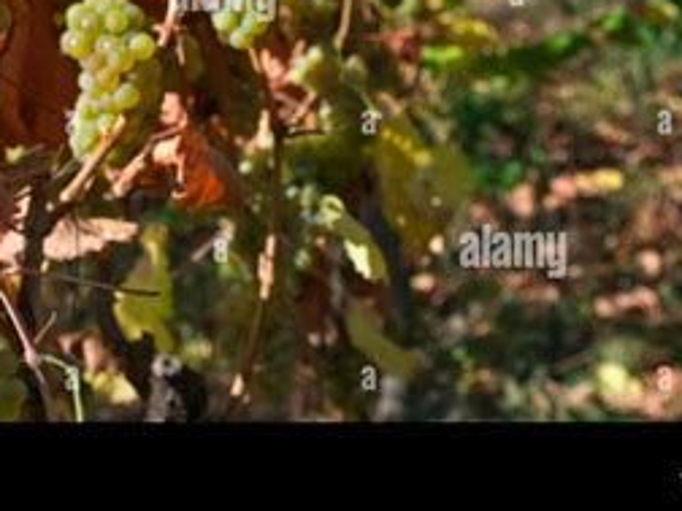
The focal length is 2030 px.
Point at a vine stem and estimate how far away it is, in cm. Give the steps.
Position in the image: (266, 250)
Edges: (234, 409), (255, 52)
Apparent size = sqrt((255 - 234)^2 + (409 - 52)^2) = 358 px
Actual size ≈ 19.8 cm
Distance = focal length * actual size / apparent size = 2030 * 19.8 / 358 = 112.3 cm
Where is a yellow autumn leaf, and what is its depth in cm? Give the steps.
Position in the image: (418, 182)
Edges: (399, 114), (428, 241)
Apparent size = sqrt((428 - 399)^2 + (241 - 114)^2) = 130 px
Actual size ≈ 8.6 cm
Distance = focal length * actual size / apparent size = 2030 * 8.6 / 130 = 134.3 cm
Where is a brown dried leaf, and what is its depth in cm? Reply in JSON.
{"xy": [33, 71], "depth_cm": 103.8}
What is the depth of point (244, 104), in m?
1.181
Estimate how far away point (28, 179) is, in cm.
98.6
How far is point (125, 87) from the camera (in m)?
0.968
